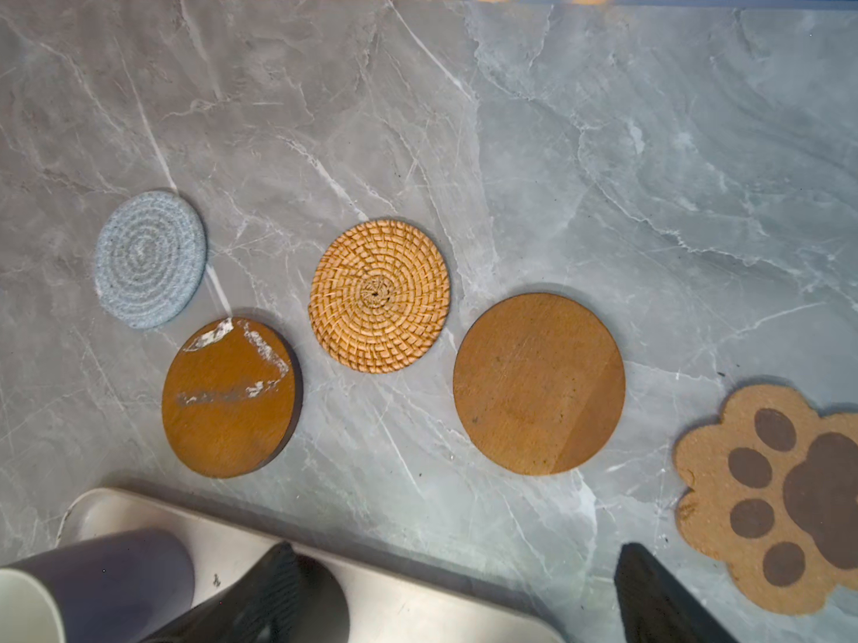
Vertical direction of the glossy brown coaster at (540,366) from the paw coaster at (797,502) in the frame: up
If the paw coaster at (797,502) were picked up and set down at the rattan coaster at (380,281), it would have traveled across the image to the left.
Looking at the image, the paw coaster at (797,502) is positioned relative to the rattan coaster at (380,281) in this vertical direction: down.
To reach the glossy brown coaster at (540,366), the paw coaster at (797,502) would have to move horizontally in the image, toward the left.
